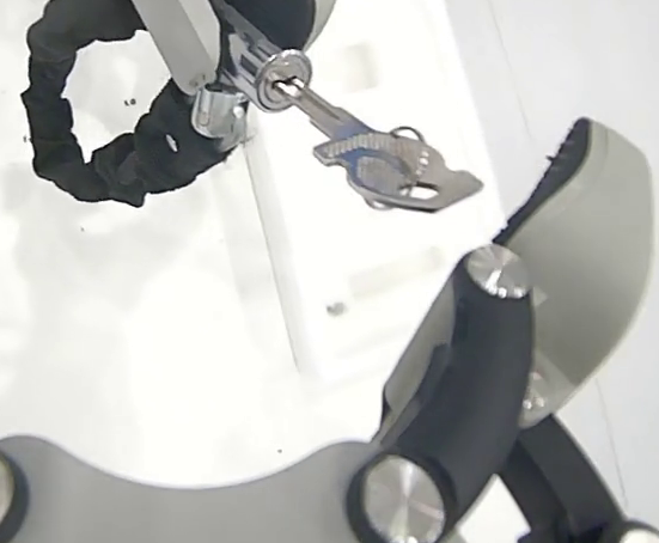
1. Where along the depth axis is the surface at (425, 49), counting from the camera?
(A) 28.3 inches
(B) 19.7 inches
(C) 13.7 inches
(B)
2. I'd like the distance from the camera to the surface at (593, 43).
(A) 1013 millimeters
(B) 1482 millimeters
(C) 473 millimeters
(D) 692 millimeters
(B)
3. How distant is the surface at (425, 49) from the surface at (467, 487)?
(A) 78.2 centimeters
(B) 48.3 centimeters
(B)
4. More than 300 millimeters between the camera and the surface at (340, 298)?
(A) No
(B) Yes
(B)
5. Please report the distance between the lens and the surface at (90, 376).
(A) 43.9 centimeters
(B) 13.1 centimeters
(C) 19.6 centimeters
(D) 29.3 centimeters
(A)
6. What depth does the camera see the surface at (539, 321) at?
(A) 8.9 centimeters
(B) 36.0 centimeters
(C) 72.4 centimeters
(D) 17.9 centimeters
(A)
